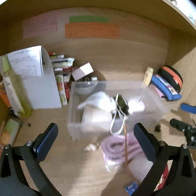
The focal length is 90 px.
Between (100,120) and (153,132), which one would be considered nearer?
(100,120)

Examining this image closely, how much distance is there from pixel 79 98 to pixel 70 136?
142mm

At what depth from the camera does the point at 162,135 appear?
22.2 cm

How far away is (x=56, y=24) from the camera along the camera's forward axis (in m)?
0.23

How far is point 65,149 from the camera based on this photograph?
0.19 m

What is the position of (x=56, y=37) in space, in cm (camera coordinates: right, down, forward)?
(-15.4, -22.6, 26.4)

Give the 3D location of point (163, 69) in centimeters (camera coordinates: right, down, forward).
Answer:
(33.9, -14.6, 37.4)

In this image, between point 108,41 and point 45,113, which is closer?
point 45,113

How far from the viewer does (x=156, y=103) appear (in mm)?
247

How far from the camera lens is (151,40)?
1.076 feet

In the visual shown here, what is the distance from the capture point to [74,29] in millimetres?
262

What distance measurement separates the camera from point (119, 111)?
8.44 inches

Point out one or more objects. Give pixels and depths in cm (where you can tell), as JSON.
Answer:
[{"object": "clear plastic bin", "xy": [73, 114]}, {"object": "pink knitted roll", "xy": [119, 149], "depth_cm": 17.4}, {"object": "white drawstring pouch", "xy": [100, 102], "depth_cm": 22.4}, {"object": "white folder", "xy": [41, 87], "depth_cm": 24.5}, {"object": "yellow-green bottle", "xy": [16, 89]}]

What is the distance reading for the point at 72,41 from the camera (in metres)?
0.29

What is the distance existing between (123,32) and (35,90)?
1.288 ft

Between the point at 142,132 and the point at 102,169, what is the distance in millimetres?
149

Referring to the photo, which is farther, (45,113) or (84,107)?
(45,113)

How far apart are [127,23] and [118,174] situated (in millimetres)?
492
